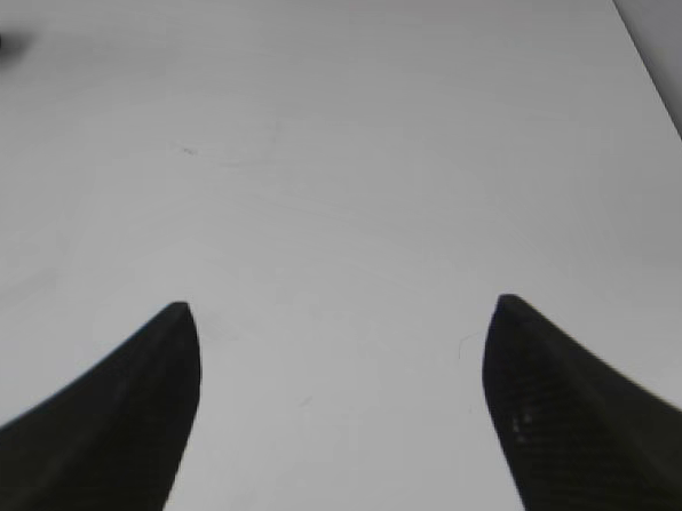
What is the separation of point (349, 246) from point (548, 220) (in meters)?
0.147

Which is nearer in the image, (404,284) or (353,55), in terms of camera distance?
(404,284)

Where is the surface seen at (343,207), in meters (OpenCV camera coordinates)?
(0.002, -0.035, 0.411)

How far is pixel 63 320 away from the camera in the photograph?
0.353 metres

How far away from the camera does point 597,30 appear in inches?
21.69

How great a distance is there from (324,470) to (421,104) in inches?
12.26

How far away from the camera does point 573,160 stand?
0.442 metres

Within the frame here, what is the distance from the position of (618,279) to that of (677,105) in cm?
22.5

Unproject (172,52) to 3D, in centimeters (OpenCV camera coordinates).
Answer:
(-15.6, -18.8, 51.6)

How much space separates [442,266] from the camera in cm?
38.1

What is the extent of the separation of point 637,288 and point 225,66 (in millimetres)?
381

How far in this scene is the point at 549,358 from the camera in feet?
0.307

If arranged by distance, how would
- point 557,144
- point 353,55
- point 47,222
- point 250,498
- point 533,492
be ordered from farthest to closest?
1. point 353,55
2. point 557,144
3. point 47,222
4. point 250,498
5. point 533,492

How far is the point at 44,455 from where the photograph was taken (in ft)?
0.224

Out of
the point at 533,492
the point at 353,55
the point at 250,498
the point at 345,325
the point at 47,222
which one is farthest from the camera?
the point at 353,55

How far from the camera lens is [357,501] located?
29.6cm

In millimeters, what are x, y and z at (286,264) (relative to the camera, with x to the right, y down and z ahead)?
(-37, 6, 380)

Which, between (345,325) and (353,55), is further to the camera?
(353,55)

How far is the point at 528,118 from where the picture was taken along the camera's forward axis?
0.471 metres

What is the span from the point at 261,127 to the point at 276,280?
0.497ft

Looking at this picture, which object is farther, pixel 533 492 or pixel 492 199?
pixel 492 199

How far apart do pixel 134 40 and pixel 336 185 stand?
26.3cm

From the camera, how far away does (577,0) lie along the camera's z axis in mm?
585
